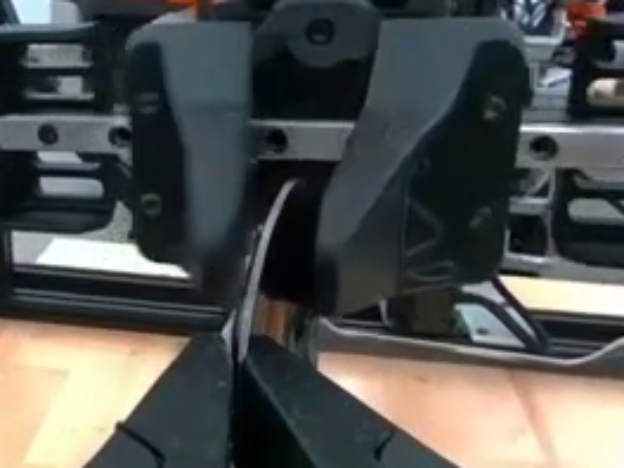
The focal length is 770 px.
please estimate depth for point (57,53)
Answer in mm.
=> About 195 millimetres
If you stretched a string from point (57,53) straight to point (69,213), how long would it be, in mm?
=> About 48 millimetres
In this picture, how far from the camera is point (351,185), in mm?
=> About 143 millimetres
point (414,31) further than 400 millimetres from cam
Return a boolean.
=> False
